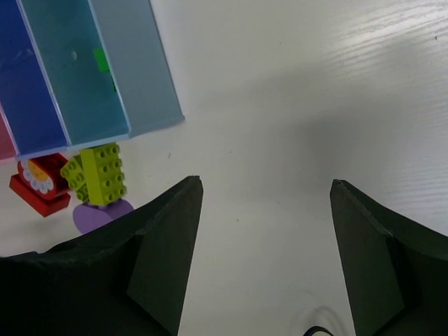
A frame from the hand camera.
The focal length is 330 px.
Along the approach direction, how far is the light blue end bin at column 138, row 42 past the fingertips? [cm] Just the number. 16.8
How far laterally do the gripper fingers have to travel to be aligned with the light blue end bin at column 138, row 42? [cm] left by 10.9
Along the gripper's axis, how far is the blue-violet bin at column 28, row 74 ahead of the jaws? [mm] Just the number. 189
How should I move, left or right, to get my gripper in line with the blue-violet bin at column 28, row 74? left
